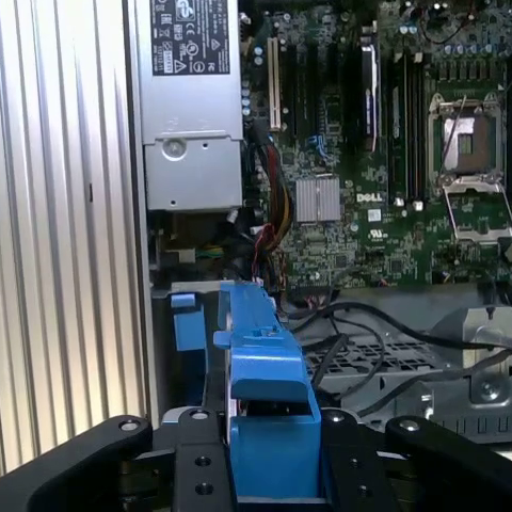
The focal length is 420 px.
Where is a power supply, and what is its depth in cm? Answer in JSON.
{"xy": [191, 96], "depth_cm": 27.9}
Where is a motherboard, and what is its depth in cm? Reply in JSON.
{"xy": [392, 160], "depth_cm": 43.1}
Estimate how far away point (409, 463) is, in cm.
10.4
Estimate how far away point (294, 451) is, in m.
0.10
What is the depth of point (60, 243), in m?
0.46
